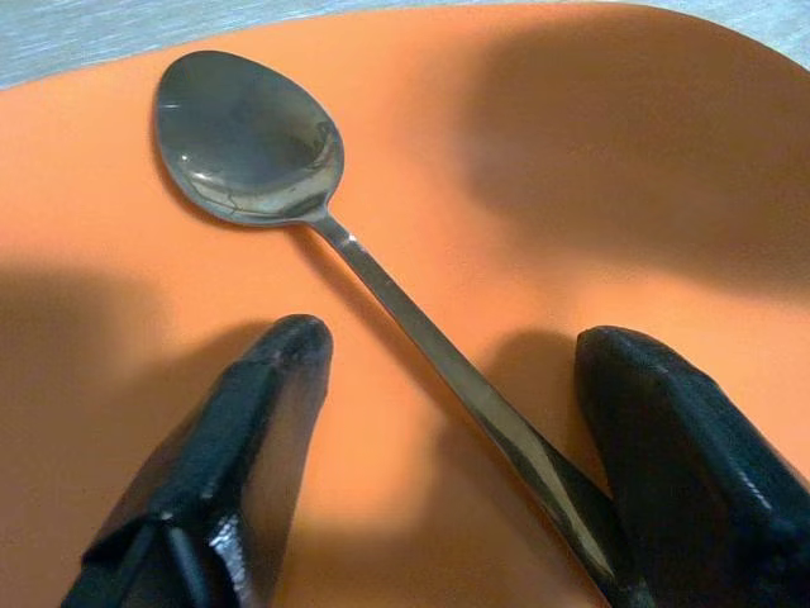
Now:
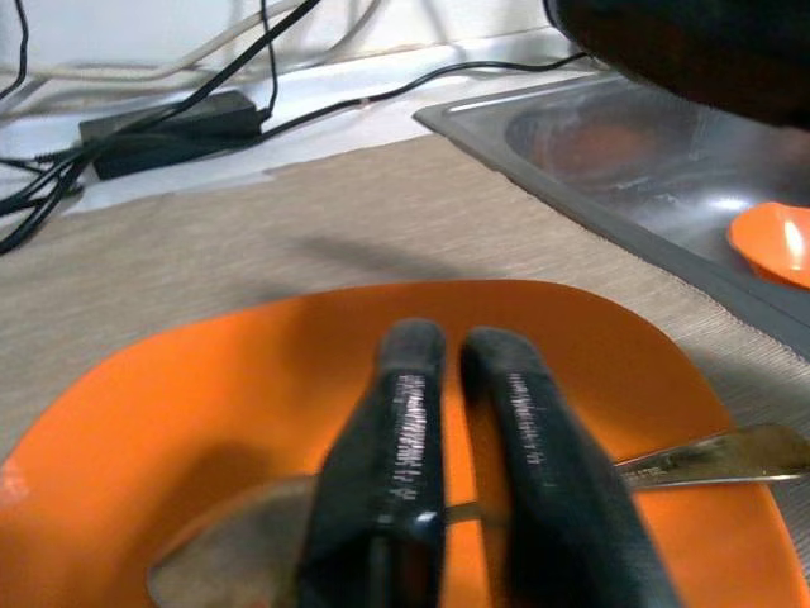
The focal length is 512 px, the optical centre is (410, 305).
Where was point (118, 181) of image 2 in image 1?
out of view
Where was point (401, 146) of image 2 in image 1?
out of view
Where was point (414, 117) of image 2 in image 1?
out of view
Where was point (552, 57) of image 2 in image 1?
out of view
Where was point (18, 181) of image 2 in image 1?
out of view
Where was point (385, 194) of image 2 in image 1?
out of view
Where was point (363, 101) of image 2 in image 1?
out of view
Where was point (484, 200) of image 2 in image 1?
out of view
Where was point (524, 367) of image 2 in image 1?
on the gripper
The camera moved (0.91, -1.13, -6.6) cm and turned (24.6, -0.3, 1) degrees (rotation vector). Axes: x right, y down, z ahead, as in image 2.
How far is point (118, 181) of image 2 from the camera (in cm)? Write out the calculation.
Match in image 1: out of view, so can't triangulate
Estimated depth ≈ 38.4 cm
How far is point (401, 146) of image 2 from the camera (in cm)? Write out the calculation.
Match in image 1: out of view, so can't triangulate
Estimated depth ≈ 40.8 cm
